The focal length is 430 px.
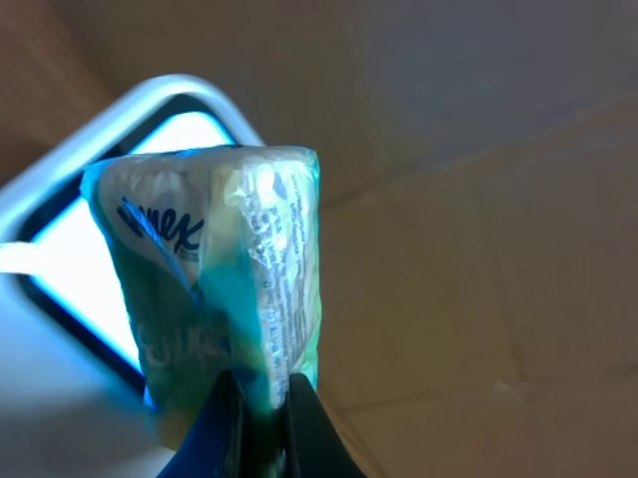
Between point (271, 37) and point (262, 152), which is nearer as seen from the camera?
point (262, 152)

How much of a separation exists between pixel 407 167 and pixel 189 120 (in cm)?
11.3

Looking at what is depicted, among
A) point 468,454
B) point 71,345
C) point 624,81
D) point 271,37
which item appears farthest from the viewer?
point 468,454

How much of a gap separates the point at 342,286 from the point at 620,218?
13.6cm

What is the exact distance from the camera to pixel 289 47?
19.9 cm

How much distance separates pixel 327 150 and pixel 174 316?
0.152 metres

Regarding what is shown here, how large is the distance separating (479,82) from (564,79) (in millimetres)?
30

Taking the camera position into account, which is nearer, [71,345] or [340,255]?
[71,345]

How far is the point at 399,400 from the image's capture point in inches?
11.65

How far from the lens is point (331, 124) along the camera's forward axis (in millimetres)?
213

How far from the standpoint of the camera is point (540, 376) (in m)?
0.254

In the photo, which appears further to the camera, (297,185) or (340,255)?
(340,255)

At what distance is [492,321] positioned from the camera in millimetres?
244

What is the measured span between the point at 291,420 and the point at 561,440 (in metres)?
0.267

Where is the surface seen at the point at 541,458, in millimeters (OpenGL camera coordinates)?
(139, -139, -286)

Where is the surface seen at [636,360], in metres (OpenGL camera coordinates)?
(0.158, -0.061, -0.232)

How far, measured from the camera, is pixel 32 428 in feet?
0.340

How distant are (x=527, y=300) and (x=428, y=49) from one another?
0.134m

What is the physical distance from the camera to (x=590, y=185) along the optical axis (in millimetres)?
195

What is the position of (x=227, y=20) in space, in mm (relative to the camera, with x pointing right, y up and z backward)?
(-43, 104, -201)

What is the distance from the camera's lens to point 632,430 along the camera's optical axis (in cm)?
25.6

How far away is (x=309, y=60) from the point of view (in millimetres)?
200

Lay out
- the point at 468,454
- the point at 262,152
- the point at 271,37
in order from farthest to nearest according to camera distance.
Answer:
1. the point at 468,454
2. the point at 271,37
3. the point at 262,152
